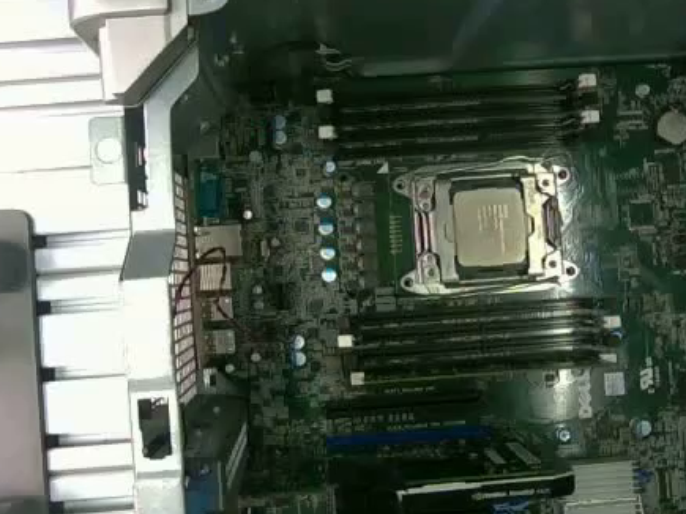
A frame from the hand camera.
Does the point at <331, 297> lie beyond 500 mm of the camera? no
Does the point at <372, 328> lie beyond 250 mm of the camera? yes
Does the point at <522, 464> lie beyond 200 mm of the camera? yes
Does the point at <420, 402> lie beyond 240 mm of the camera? yes
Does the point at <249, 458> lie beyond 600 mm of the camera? no
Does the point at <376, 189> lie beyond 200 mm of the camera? yes
